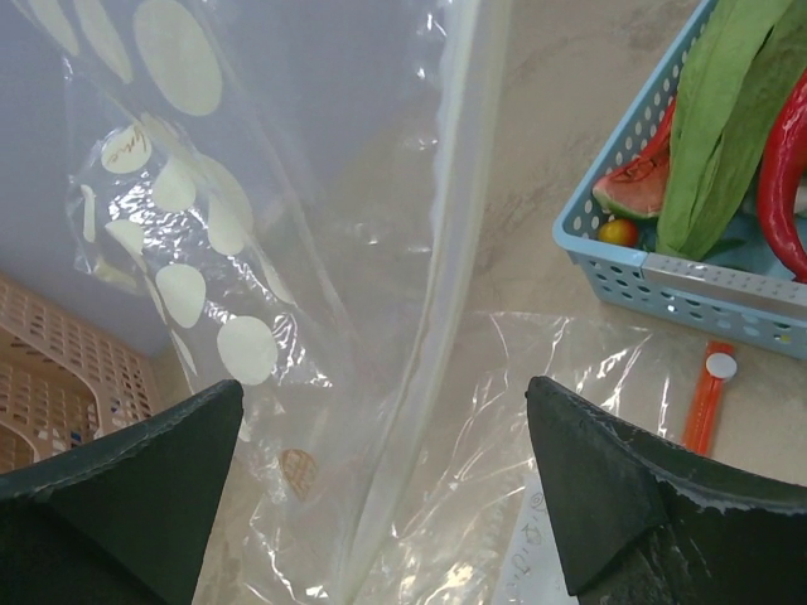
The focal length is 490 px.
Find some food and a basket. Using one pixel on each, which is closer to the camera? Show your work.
Food: at (621, 232), depth ≈ 32.3 cm
Basket: at (740, 303), depth ≈ 24.0 cm
Compare the depths: 24.0 < 32.3
Closer to the camera: basket
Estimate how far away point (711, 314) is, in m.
0.285
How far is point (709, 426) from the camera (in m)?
0.273
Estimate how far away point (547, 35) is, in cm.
61.0
